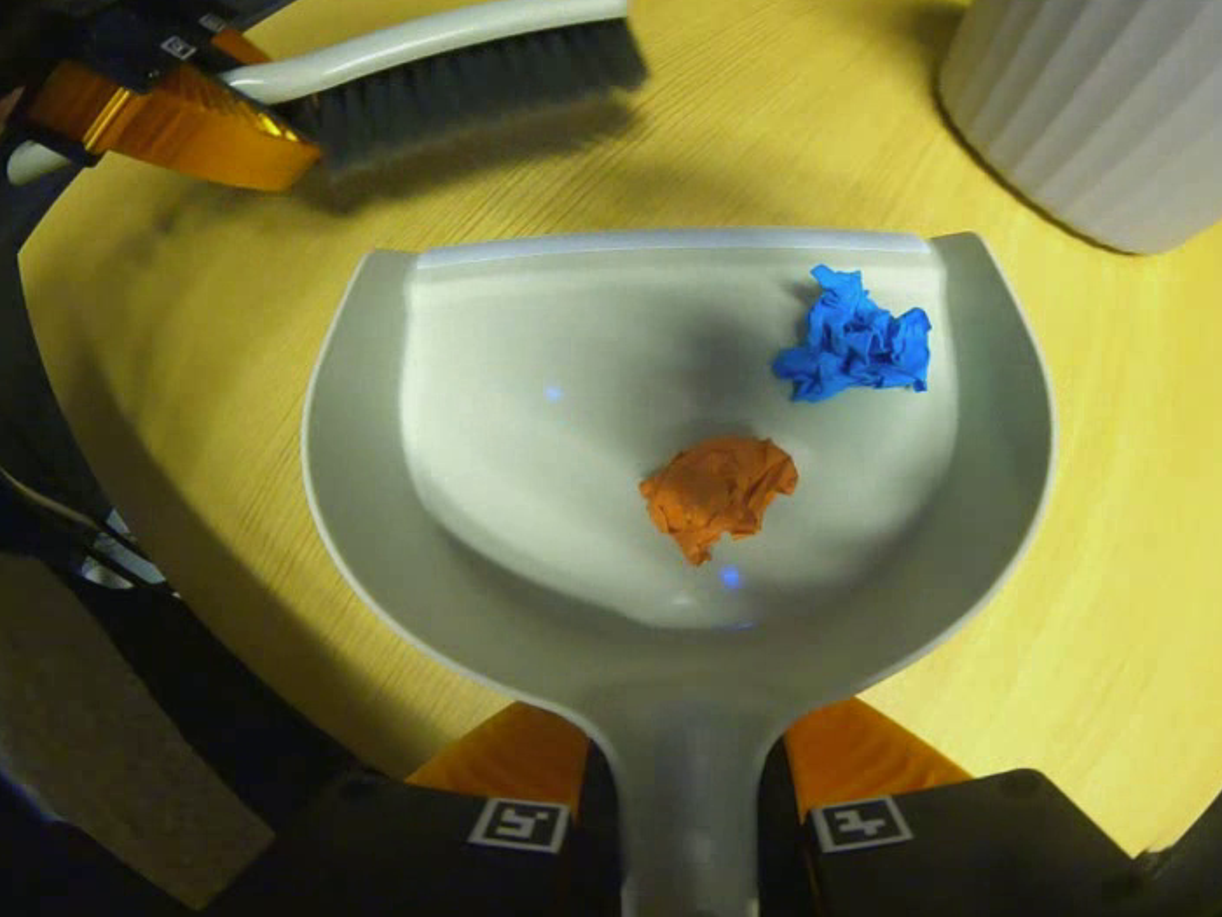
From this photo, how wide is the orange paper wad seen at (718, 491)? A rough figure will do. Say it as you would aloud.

Five centimetres.

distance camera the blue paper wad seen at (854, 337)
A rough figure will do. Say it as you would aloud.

Seventeen centimetres.

